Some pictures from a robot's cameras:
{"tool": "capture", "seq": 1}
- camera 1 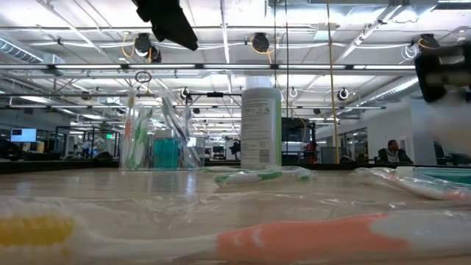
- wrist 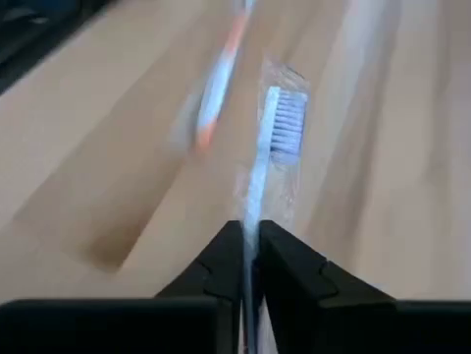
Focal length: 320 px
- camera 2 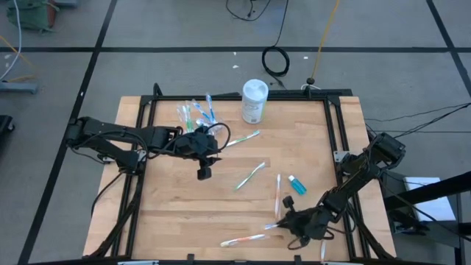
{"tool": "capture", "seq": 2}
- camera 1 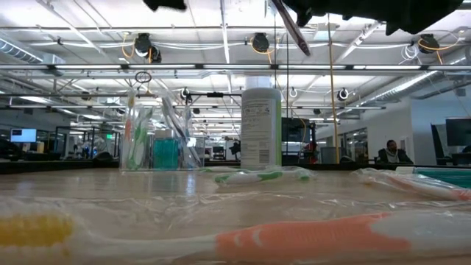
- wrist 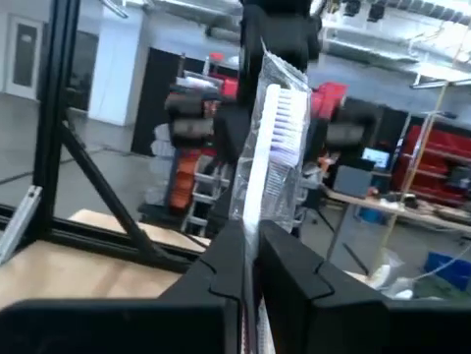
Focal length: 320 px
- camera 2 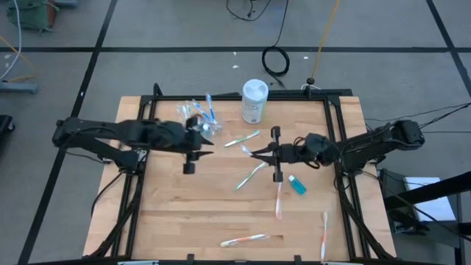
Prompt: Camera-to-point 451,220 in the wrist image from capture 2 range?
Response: 217.5 centimeters.

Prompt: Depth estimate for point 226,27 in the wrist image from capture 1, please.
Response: 20.7 centimeters.

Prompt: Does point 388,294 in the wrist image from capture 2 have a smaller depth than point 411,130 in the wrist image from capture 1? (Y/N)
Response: N.

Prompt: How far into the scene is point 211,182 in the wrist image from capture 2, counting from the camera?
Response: 228.6 centimeters.

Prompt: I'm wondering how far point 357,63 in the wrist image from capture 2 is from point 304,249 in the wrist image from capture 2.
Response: 517.3 centimeters.

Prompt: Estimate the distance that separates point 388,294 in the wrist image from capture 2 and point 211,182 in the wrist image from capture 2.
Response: 192.9 centimeters.

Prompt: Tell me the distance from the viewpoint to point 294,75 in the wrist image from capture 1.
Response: 20.4 centimeters.

